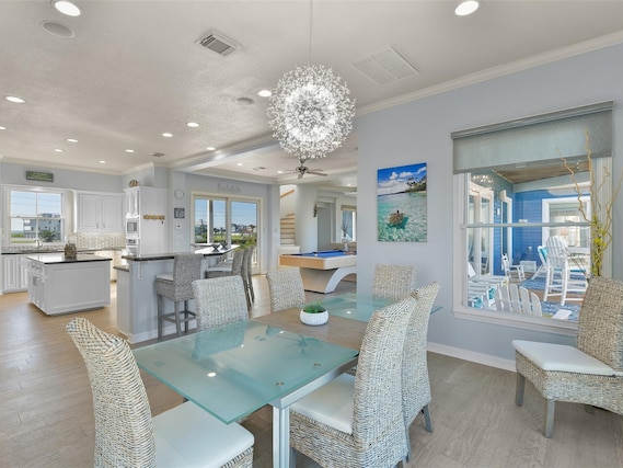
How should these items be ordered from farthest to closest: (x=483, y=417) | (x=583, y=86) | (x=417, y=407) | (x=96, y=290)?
(x=96, y=290)
(x=583, y=86)
(x=483, y=417)
(x=417, y=407)

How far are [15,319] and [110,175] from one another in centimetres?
467

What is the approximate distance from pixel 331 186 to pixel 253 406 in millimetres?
10720

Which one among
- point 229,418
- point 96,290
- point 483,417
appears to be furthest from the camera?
point 96,290

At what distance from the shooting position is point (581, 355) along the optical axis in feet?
7.75

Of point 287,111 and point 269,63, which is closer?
point 287,111

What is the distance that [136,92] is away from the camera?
3.65m

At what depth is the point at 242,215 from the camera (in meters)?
9.70

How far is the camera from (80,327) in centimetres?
113

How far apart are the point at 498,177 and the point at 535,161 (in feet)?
1.25

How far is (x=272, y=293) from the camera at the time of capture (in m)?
2.81

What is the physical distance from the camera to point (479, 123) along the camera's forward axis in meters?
3.40

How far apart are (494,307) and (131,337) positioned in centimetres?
410

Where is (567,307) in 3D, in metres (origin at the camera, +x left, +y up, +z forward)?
(-2.37, -0.68, 3.19)

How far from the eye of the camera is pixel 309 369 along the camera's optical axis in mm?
1533

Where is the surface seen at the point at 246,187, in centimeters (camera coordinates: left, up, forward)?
(192, 135, 965)

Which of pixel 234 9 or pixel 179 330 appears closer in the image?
pixel 234 9

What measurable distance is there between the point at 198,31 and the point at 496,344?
388cm

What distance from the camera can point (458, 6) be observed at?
2327mm

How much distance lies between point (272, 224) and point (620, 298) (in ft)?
28.3

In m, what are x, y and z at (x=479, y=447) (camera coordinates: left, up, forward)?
(-1.03, -1.32, 2.10)

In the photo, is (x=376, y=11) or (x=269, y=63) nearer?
(x=376, y=11)

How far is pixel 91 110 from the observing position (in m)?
4.13
